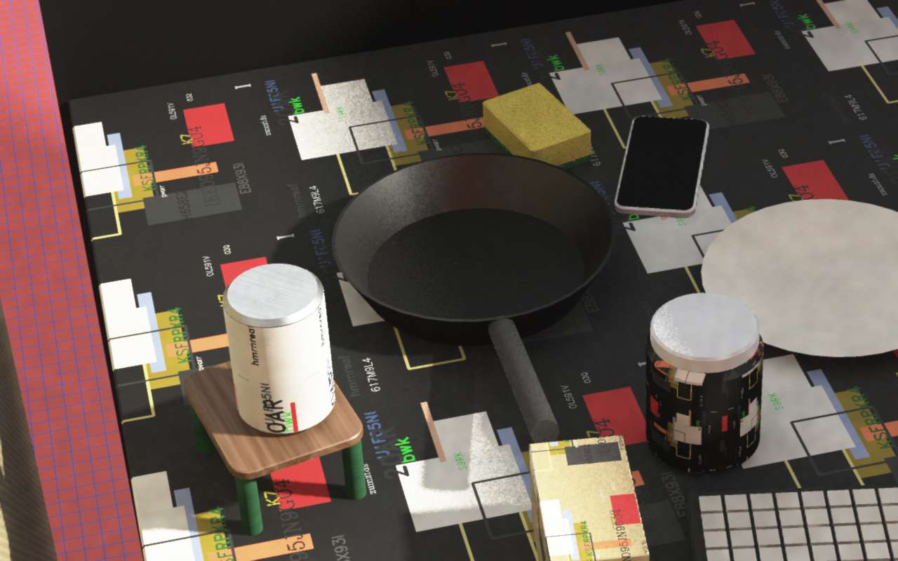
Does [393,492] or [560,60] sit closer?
[393,492]

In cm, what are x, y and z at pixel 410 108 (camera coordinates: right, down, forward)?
(-3.6, -16.4, 215.9)

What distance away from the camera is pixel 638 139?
208.3 centimetres

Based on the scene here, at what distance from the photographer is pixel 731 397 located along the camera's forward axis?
1.684 metres

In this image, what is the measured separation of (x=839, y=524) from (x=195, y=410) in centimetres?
48.9

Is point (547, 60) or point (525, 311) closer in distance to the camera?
point (525, 311)

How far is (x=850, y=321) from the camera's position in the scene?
1.864 meters

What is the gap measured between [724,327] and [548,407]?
14.4 centimetres

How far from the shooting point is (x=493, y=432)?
5.854ft

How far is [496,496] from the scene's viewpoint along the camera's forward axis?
1726 mm

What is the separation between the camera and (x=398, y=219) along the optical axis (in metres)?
1.997

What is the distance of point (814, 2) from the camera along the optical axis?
227.4 cm

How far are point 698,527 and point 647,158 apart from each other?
48.7cm

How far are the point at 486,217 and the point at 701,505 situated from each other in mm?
422

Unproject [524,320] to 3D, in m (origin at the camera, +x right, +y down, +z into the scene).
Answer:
(0.061, 0.033, 1.841)

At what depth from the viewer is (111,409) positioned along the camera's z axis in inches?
122.79

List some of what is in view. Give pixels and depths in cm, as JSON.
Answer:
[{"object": "sponge", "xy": [537, 127], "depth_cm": 205.9}, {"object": "phone", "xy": [662, 167], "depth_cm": 204.6}]

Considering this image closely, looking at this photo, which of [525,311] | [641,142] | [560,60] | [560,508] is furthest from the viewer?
[560,60]
